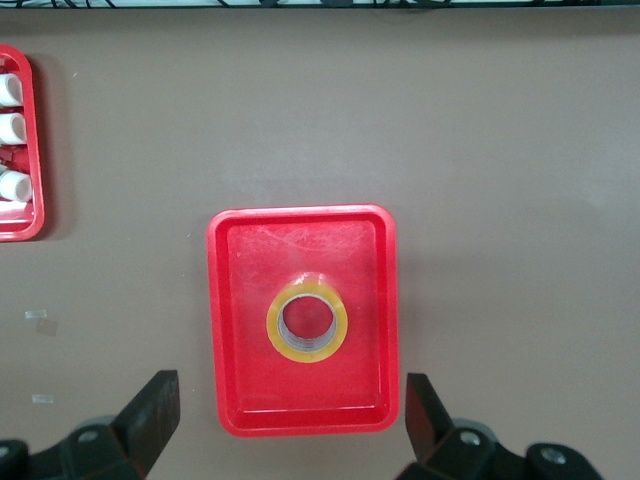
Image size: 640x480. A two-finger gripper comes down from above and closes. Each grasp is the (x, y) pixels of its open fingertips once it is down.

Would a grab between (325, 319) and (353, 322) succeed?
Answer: Yes

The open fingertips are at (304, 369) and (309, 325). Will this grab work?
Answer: Yes

